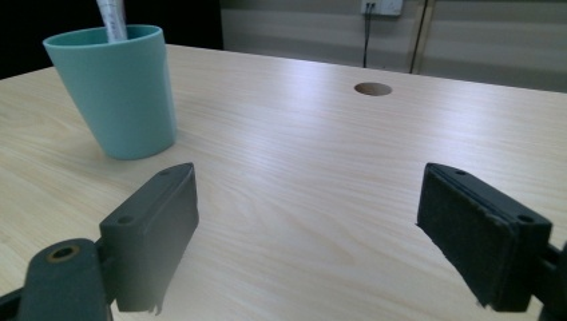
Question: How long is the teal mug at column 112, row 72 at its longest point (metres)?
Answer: 0.118

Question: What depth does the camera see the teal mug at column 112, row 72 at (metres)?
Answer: 0.209

